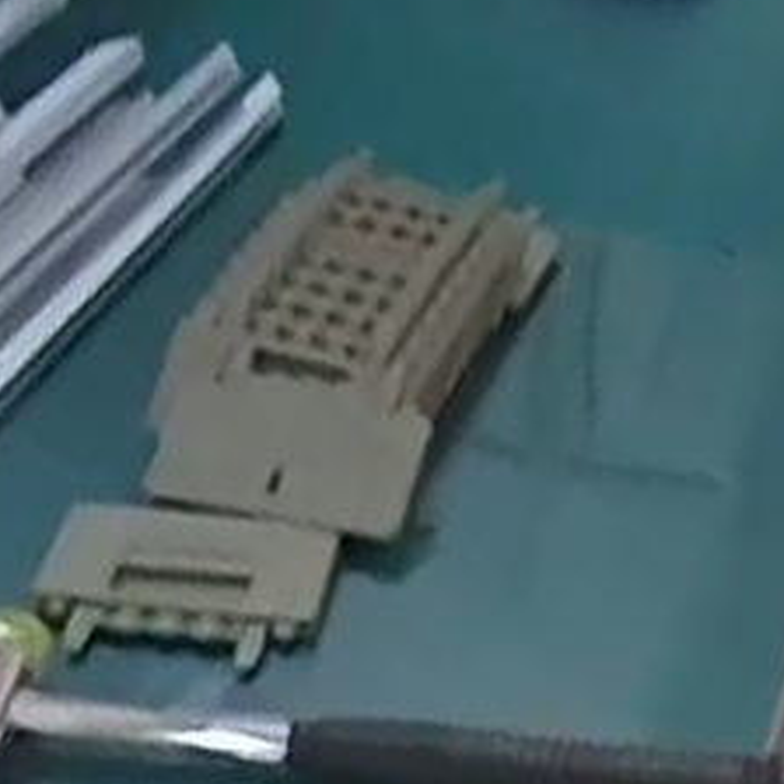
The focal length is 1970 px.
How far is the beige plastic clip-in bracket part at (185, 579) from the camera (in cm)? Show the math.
Edges: (36, 572), (325, 605)
Real size ≈ 8.7 cm
Size in pixels = sqrt((325 - 36)^2 + (605 - 572)^2) = 291 px
Distance = focal length * real size / size in pixels = 1970 * 8.7 / 291 = 58.9 cm
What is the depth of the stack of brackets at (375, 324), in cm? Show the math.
Edges: (425, 183), (234, 513)
Real size ≈ 12.7 cm
Size in pixels = sqrt((425 - 234)^2 + (513 - 183)^2) = 381 px
Distance = focal length * real size / size in pixels = 1970 * 12.7 / 381 = 65.7 cm
